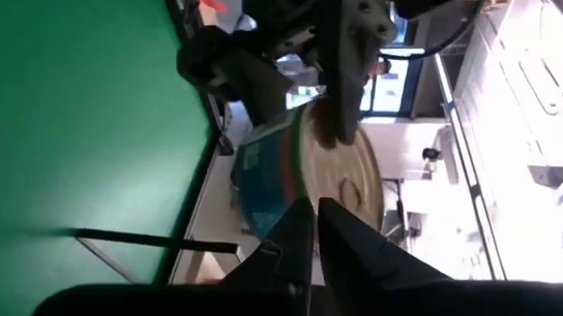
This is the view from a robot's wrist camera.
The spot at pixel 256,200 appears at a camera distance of 15.2 centimetres.
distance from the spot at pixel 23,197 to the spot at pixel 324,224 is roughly 31.7 centimetres
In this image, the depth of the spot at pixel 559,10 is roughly 281.0 centimetres.
